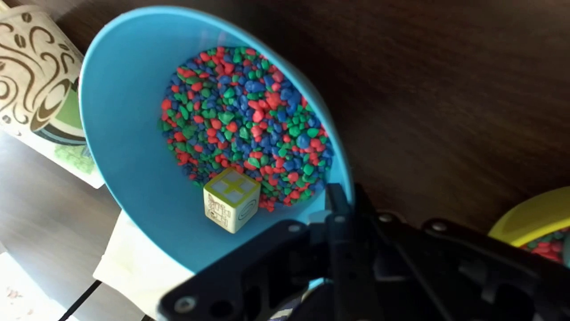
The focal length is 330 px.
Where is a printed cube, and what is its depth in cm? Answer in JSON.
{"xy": [231, 199], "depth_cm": 23.1}
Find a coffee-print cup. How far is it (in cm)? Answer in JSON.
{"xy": [39, 76], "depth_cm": 23.0}
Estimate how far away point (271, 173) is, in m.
0.24
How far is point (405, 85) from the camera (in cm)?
21.1
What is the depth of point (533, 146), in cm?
20.7
